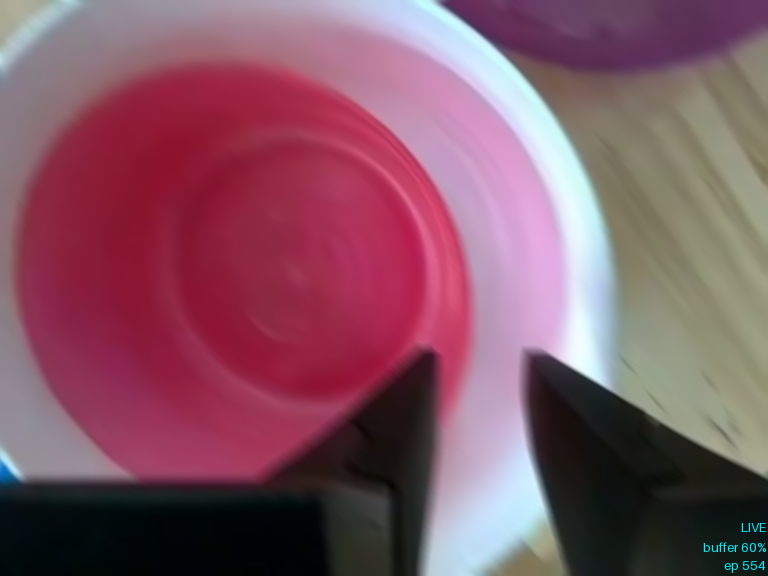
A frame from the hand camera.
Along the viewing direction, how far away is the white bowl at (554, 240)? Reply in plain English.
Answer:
In this image, the depth of the white bowl at (554, 240) is roughly 13.6 cm.
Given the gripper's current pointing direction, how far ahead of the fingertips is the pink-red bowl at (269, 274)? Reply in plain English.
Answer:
For the fingertips to be even with the pink-red bowl at (269, 274), the arm must advance 7.3 cm.
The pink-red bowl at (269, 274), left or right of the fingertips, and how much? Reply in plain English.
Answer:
Measured left/right from the fingertips, the pink-red bowl at (269, 274) sits 6.9 cm left.
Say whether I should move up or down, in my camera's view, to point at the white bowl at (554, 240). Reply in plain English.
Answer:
Going by the hand-eye camera, the hand must shift toward the white bowl at (554, 240) up.
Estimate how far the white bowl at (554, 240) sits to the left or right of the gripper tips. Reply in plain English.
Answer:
The off-center distance of the white bowl at (554, 240) from the gripper centerline is 2.0 cm right.
